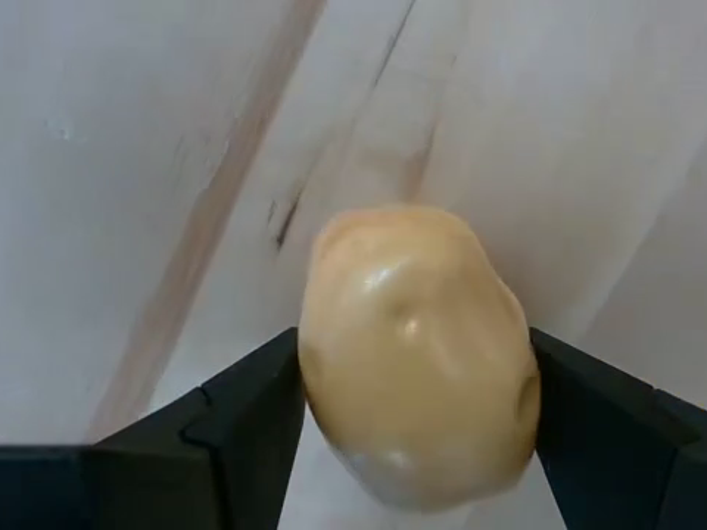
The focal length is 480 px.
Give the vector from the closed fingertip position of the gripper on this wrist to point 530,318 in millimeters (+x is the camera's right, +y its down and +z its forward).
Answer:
(27, -7, 3)

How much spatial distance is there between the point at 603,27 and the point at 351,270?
0.242 feet

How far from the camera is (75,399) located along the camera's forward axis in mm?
118

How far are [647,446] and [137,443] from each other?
65 mm

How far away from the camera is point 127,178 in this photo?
10.6cm

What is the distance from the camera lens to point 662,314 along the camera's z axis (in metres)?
0.110

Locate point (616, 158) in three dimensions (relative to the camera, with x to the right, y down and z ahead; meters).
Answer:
(0.058, -0.024, 0.102)

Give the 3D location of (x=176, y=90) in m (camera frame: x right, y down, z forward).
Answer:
(-0.037, -0.036, 0.101)

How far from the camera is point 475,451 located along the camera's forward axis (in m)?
0.082

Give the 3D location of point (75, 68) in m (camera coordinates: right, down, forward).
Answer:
(-0.057, -0.040, 0.101)

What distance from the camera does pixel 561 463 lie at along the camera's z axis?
8.3 cm

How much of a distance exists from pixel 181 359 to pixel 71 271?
0.032 metres

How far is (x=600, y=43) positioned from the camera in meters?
0.097

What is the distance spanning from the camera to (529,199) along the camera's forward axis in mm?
105

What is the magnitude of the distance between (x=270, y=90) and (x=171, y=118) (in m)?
0.022

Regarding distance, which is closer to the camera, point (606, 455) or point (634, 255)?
point (606, 455)

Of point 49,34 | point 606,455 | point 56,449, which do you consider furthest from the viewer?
point 49,34

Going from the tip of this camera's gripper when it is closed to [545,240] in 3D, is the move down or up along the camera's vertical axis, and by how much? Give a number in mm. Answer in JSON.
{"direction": "up", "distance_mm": 26}

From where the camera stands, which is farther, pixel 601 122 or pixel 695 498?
pixel 601 122

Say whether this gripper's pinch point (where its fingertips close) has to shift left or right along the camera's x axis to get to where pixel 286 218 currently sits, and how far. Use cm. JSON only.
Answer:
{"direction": "left", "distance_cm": 3.0}

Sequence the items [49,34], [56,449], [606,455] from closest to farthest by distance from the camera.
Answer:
[56,449], [606,455], [49,34]

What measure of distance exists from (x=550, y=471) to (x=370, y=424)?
1.42 inches

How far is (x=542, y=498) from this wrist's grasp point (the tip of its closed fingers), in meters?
0.056

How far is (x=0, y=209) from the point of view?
10.8 centimetres

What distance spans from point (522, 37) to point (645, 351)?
79mm

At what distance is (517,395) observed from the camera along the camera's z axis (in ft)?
0.270
